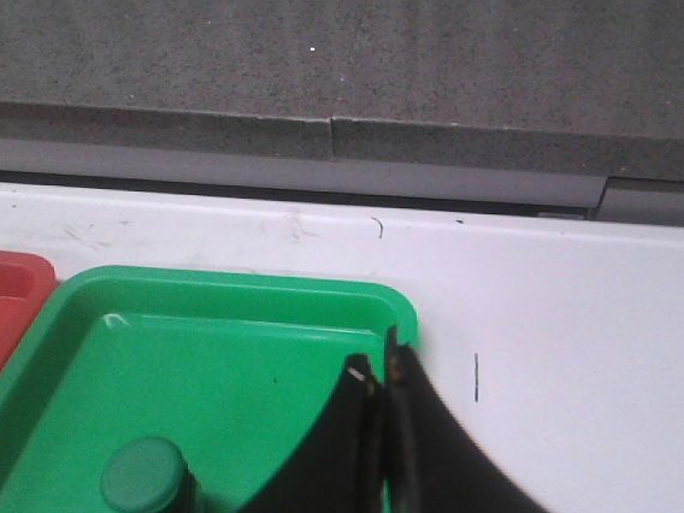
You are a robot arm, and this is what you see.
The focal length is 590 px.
> Find the distance between the green button at (142, 477) and the camera. Answer in a sentence.
The depth is 27.6 cm.
> Not the length, the width: how wide is the green button at (142, 477)? Tell me briefly.
Roughly 3.7 cm.
